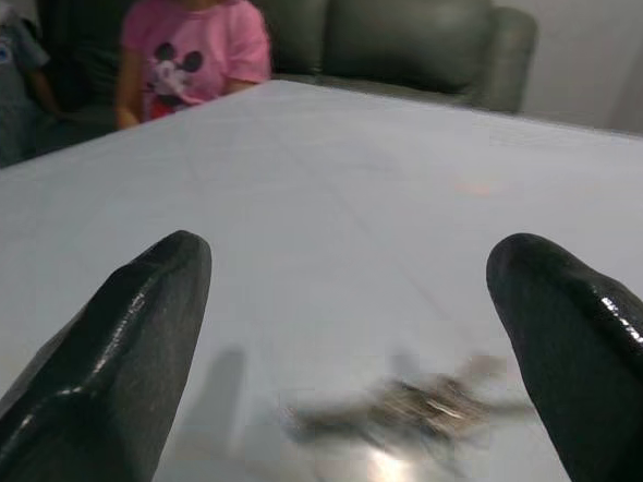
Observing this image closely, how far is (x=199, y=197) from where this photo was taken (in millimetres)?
344

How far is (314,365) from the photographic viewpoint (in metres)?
0.207

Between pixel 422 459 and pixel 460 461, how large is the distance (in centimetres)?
1.5

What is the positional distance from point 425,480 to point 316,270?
0.137 meters

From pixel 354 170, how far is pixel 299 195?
0.090 m

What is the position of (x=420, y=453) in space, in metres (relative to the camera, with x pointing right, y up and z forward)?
(0.038, -0.082, 0.175)

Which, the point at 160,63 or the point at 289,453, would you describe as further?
the point at 160,63

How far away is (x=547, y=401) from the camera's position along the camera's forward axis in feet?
0.268

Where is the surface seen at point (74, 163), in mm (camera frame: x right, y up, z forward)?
(-212, 67, 375)

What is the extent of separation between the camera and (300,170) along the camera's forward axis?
0.420 metres

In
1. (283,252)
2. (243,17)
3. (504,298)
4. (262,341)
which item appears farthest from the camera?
(243,17)

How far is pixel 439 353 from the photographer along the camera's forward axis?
8.75 inches

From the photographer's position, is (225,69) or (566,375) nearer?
(566,375)

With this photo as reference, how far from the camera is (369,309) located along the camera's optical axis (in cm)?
24.9

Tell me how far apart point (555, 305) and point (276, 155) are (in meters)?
0.394

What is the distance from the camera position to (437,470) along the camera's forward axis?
0.170 metres

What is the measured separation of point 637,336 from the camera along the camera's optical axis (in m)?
0.064

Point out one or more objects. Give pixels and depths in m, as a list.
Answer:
- keys (420, 407): 0.193 m
